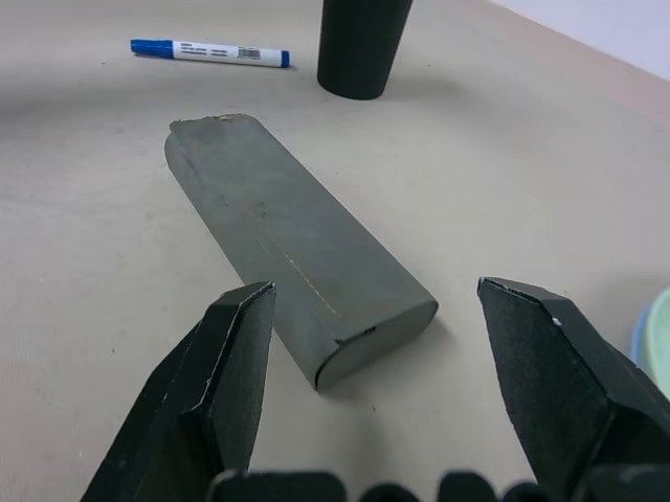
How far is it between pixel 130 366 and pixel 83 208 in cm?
9.3

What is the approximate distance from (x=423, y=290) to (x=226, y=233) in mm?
85

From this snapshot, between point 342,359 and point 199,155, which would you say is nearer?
point 342,359

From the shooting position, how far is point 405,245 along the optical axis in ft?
0.701

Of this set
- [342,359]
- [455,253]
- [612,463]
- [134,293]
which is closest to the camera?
[612,463]

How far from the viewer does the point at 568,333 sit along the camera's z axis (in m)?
0.070

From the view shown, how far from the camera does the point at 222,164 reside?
0.626ft

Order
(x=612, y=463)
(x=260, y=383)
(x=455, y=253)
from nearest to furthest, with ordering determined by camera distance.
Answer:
(x=612, y=463)
(x=260, y=383)
(x=455, y=253)

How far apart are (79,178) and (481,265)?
0.695 feet

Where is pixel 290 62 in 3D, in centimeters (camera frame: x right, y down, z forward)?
(-3.5, -16.8, 36.5)

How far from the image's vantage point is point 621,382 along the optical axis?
0.062m

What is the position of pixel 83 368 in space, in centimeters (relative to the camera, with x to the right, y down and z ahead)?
(-8.5, 4.1, 14.1)

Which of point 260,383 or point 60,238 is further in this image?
point 60,238

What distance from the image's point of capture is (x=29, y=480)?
4.55 inches

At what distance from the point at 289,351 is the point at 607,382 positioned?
0.374 ft

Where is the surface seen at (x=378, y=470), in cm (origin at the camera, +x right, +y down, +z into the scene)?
(1.6, 7.2, 13.4)

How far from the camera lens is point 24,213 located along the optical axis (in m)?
0.186

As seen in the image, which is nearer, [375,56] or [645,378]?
[645,378]

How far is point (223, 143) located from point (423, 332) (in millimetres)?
130

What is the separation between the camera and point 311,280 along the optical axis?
0.501ft

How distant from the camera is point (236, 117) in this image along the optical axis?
0.225m

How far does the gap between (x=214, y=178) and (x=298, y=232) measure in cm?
5.0

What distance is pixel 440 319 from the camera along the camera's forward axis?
0.186 metres
